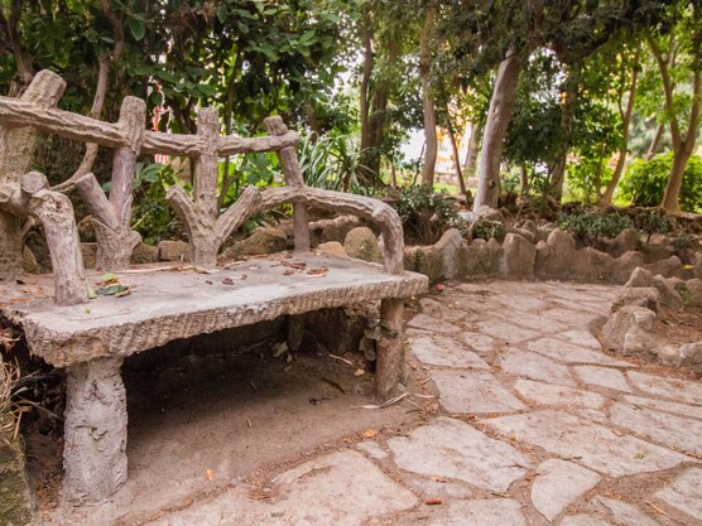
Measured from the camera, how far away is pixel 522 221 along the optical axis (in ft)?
25.7

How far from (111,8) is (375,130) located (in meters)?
6.93

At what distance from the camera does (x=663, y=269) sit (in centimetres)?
549

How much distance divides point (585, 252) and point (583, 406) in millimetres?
3257

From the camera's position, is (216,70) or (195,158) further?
(216,70)

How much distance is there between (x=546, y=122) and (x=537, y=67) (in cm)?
164

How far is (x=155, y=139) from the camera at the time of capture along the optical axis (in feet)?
6.98

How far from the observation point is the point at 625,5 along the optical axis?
16.6 feet

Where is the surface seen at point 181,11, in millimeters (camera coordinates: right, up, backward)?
(-873, 1291, -2844)

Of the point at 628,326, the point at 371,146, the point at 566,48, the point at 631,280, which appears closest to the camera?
the point at 628,326

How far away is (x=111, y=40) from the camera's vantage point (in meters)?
2.75

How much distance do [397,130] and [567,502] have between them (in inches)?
323

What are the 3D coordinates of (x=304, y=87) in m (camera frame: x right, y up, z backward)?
(-0.28, 1.06, -3.35)

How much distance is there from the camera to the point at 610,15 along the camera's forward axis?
16.7 ft

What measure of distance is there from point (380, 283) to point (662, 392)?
1740 millimetres

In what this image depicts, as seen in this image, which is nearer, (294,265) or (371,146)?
(294,265)

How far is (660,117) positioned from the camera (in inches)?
384

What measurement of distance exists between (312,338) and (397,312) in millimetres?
711

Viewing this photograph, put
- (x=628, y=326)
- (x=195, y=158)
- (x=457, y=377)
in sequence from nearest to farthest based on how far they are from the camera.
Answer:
(x=195, y=158), (x=457, y=377), (x=628, y=326)

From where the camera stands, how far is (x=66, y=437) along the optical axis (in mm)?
1546

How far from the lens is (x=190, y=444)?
194 centimetres

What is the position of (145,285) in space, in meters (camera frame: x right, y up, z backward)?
(-0.70, -0.08, -1.88)

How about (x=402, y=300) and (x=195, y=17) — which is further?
(x=195, y=17)
